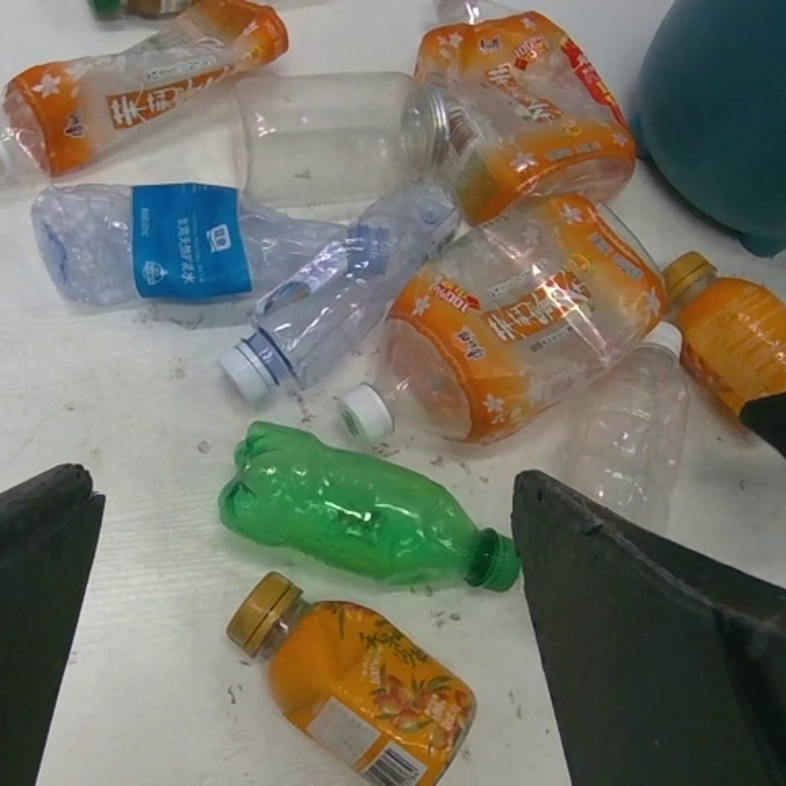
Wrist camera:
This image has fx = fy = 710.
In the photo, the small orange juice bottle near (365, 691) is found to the right of the gripper.
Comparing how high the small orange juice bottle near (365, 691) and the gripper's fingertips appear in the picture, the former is lower.
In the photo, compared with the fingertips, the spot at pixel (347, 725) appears lower.
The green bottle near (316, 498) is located 197 mm from the end effector's fingertips.
